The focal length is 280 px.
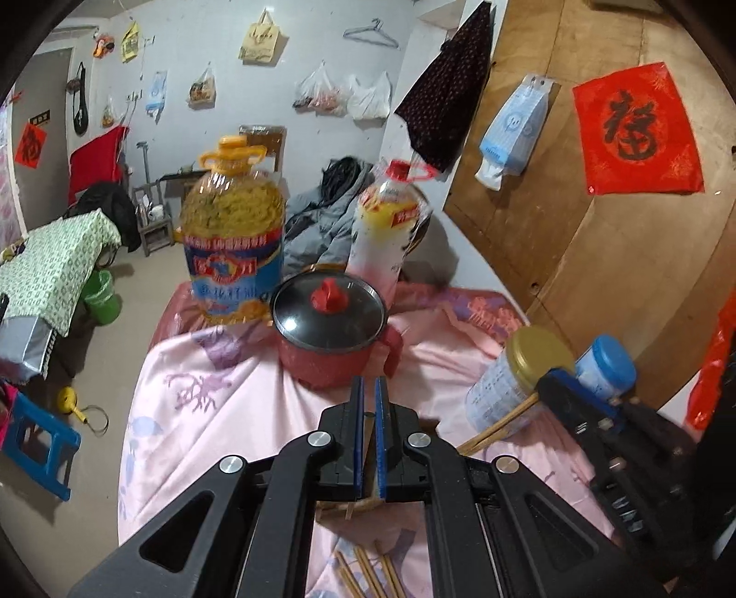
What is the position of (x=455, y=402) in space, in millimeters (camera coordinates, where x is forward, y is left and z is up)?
(478, -155, -161)

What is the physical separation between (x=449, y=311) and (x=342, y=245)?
0.499 m

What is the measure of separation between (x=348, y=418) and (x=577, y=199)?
0.750 m

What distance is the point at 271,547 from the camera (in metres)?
0.040

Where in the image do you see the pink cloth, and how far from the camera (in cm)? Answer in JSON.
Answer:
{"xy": [203, 414], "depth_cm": 36.1}

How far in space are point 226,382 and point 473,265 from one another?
892 millimetres

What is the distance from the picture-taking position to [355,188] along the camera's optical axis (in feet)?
3.317

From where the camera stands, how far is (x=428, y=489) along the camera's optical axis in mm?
64

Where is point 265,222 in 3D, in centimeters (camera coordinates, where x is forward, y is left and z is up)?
(35.5, 14.2, 12.3)

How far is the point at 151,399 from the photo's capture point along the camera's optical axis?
1.105 ft

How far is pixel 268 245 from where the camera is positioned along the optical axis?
0.376 meters

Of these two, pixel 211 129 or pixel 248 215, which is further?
pixel 211 129

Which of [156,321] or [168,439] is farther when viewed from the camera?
[156,321]

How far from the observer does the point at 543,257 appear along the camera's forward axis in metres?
0.662

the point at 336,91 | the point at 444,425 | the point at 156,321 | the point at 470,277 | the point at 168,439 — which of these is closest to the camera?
the point at 168,439

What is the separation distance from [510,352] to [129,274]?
224.3 centimetres

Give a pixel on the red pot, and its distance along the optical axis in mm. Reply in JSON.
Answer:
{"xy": [329, 336], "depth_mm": 368}

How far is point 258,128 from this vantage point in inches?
68.66

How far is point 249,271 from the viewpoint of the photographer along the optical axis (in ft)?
1.245
